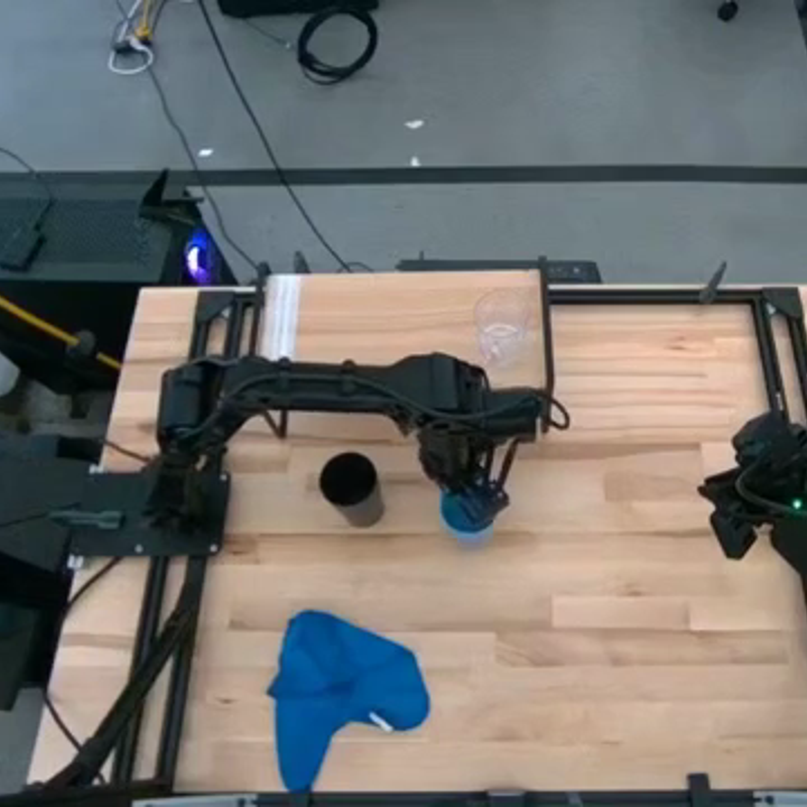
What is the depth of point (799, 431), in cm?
78.8
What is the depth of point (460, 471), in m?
0.87
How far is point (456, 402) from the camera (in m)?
0.72
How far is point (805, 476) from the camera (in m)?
0.71
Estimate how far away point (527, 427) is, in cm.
78.4
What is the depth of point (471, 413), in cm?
76.1
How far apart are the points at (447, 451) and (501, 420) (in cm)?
7.9
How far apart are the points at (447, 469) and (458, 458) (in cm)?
2.9
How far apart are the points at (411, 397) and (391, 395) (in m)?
0.02
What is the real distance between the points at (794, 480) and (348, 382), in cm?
45.1
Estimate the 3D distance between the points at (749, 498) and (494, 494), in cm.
28.6
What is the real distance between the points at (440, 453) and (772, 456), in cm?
35.5
